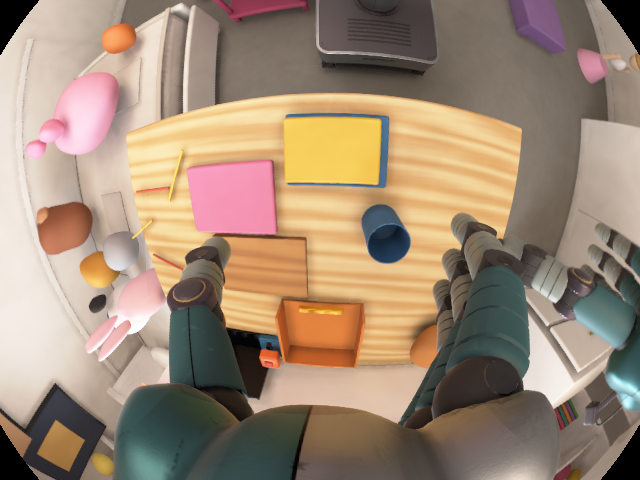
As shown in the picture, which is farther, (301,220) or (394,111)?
(301,220)

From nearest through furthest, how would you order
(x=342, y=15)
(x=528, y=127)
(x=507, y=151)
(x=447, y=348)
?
1. (x=447, y=348)
2. (x=507, y=151)
3. (x=342, y=15)
4. (x=528, y=127)

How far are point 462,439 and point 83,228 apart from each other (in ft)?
5.019

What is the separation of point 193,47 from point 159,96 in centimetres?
31.3

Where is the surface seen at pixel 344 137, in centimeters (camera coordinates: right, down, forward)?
(4.9, -20.4, 40.9)

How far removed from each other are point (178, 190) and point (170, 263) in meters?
0.257

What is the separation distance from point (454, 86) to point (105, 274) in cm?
220.2

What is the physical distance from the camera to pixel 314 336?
0.684 metres

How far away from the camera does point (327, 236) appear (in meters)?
0.544

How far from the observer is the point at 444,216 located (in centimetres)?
49.0

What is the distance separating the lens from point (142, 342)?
4.729 ft

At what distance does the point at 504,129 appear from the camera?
0.372m

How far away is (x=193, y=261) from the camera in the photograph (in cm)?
15.9

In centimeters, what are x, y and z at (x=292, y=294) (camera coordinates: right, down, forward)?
(-7.7, 15.2, 60.7)

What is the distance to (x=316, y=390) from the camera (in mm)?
656

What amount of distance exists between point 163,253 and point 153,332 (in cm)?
126.7

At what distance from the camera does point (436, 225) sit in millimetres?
502

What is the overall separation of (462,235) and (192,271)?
0.210 meters

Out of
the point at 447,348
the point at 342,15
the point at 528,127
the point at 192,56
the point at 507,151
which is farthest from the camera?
the point at 528,127

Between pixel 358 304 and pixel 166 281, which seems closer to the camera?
pixel 358 304

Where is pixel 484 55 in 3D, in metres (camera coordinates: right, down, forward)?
(0.982, -1.101, 0.731)

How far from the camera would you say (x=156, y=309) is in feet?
2.318

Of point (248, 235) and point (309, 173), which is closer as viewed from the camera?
point (309, 173)
